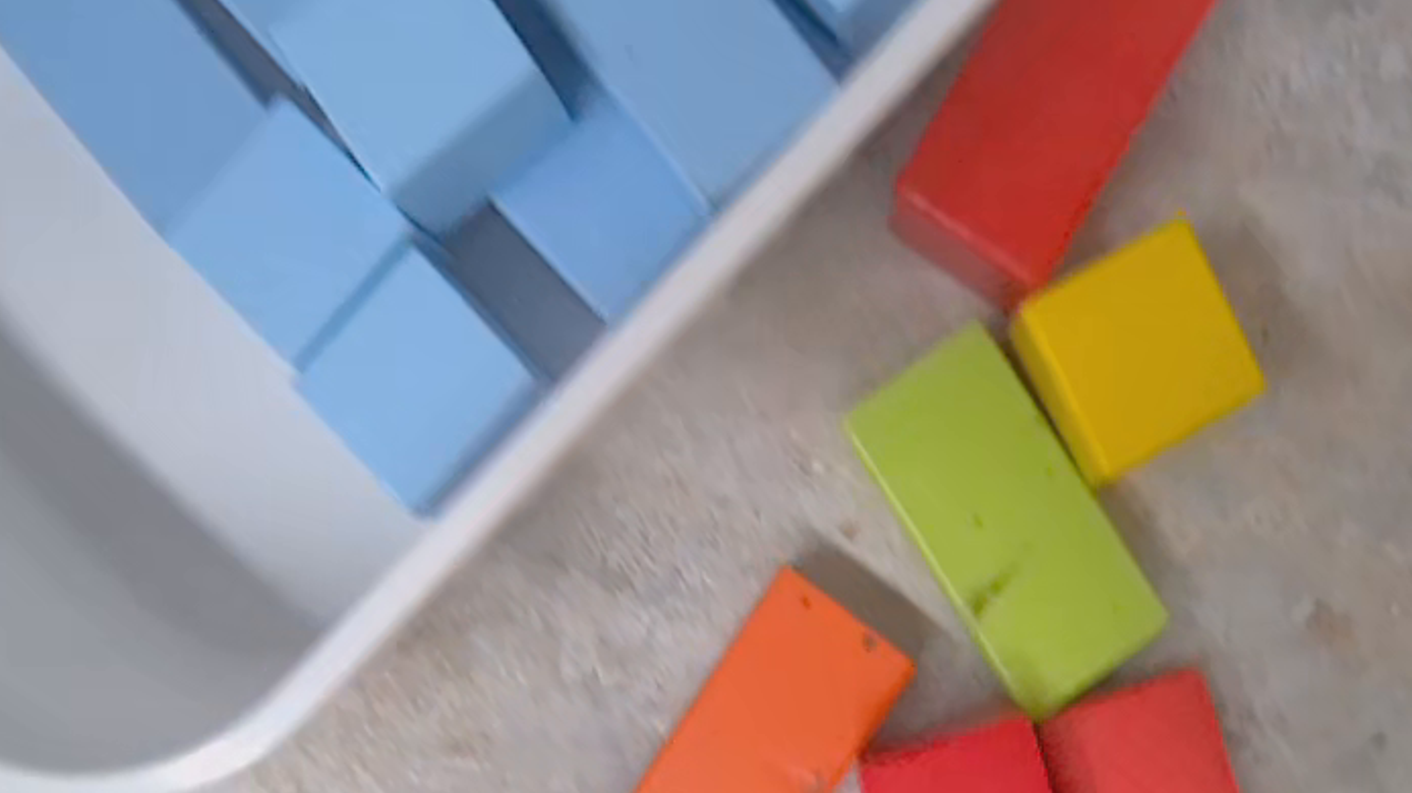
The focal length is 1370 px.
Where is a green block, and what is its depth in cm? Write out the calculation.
Location: (967, 460)
Edges: (911, 369), (1103, 678)
Size in the image = √((1103 - 911)² + (678 - 369)²) = 364 px
Physical size ≈ 6.0 cm
Depth = focal length · physical size / size in the image = 1370 · 6.0 / 364 = 22.6 cm
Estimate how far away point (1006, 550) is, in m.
0.239
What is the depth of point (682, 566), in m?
0.257
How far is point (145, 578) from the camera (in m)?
0.261
